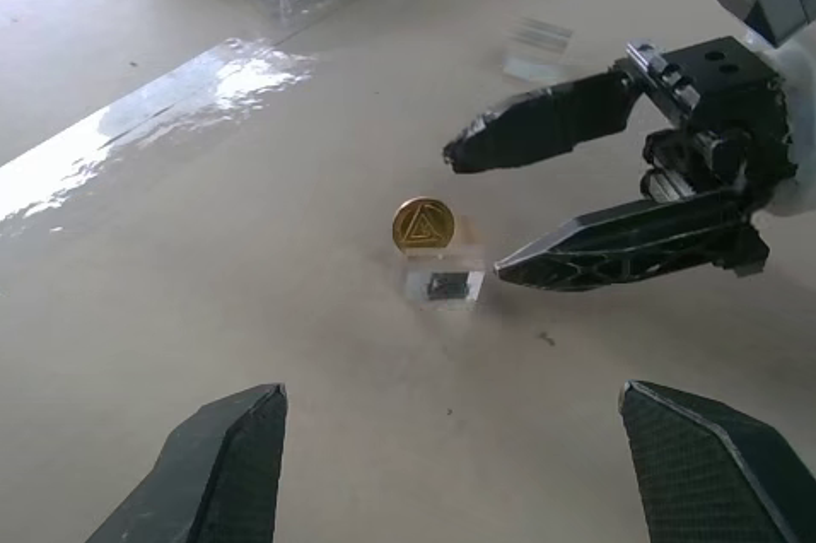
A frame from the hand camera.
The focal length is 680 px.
Q: In the real world, how wide is the small shiny gold coin?
A: About 0.024 meters, judging by the image.
